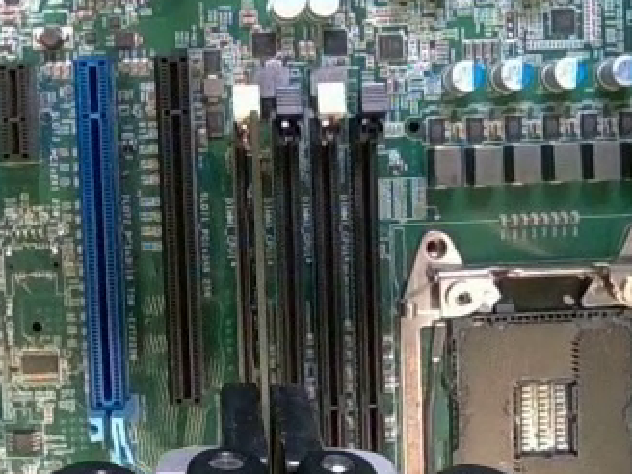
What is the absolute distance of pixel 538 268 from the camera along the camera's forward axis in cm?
21.3

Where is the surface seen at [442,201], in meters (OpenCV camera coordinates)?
(0.033, -0.010, 0.210)

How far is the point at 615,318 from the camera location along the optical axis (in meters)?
0.22

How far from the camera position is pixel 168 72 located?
189mm

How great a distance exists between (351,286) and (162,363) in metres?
0.06

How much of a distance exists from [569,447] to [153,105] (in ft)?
0.48

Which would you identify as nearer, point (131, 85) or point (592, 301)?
point (131, 85)

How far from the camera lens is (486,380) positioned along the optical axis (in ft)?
0.70

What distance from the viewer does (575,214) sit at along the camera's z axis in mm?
215

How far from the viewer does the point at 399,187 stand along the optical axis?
0.683 feet

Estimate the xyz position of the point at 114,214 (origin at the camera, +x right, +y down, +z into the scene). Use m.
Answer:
(-0.052, -0.006, 0.191)

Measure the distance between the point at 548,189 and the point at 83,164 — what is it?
0.12 m

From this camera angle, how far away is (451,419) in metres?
0.21

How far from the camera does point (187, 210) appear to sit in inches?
7.71

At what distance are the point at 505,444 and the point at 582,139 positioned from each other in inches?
3.33

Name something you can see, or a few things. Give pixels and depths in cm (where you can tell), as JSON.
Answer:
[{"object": "ram", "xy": [263, 299]}, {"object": "open silver processor socket", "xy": [542, 399], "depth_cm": 21.8}]
